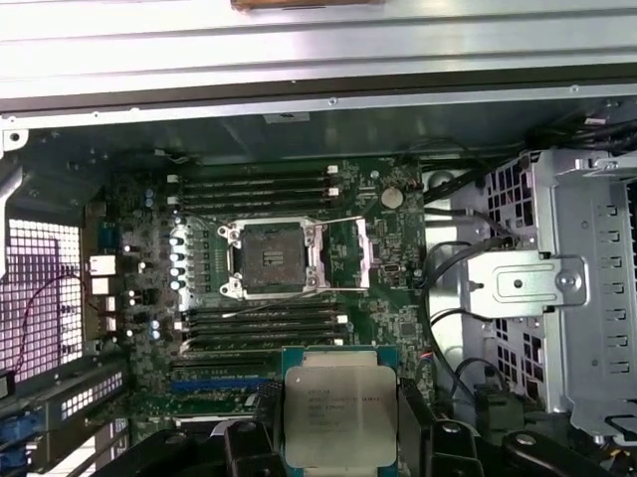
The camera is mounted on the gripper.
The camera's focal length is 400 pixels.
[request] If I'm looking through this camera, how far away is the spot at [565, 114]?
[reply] 26.7 centimetres, roughly.
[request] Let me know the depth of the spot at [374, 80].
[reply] Estimated at 22.4 centimetres.
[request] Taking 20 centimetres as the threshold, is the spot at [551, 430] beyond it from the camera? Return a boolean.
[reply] True
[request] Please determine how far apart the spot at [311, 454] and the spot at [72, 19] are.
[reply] 47.9 centimetres or so.
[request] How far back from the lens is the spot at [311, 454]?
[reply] That's 15.0 centimetres.
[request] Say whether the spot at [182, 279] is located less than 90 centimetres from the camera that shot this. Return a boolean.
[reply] True
